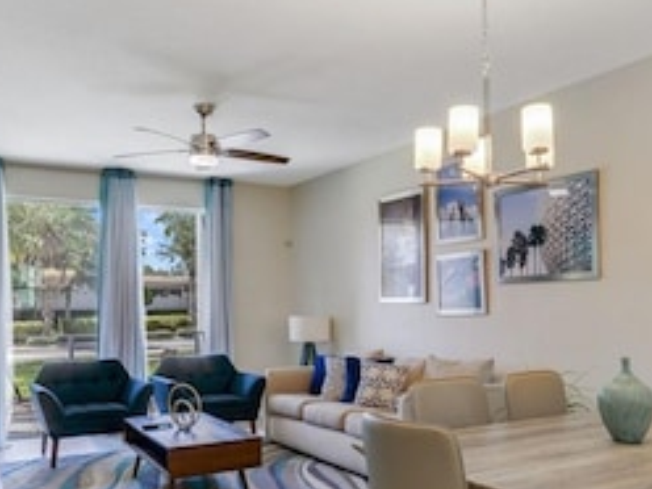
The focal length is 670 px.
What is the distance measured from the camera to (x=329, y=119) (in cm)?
543

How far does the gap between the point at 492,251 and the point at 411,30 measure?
83.7 inches

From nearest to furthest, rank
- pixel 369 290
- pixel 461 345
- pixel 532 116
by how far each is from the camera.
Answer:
1. pixel 532 116
2. pixel 461 345
3. pixel 369 290

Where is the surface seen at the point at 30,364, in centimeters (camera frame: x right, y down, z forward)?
(-305, 128, 689)

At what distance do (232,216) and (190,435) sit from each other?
12.5 feet

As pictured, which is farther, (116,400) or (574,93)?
(116,400)

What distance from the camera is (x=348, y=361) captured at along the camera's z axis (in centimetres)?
599

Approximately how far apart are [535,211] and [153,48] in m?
2.80

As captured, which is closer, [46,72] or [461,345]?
[46,72]

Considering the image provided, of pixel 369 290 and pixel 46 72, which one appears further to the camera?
pixel 369 290

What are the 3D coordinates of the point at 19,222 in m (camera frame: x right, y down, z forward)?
(-3.13, -0.18, 6.98)

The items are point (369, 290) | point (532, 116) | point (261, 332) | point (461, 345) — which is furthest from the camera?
point (261, 332)

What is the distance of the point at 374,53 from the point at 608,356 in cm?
240

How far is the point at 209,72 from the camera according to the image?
436 centimetres

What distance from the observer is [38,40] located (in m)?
3.87

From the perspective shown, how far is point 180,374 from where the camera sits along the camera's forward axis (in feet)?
20.9

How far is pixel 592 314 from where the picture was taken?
437 cm

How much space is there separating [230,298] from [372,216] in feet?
6.51

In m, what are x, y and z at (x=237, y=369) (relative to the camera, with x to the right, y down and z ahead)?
(-0.93, 1.38, 7.09)

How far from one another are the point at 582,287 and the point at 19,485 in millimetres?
4281

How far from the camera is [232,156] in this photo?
4834 millimetres

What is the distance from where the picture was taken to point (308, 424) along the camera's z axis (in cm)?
550

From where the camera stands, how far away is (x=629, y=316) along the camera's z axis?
4.12 metres
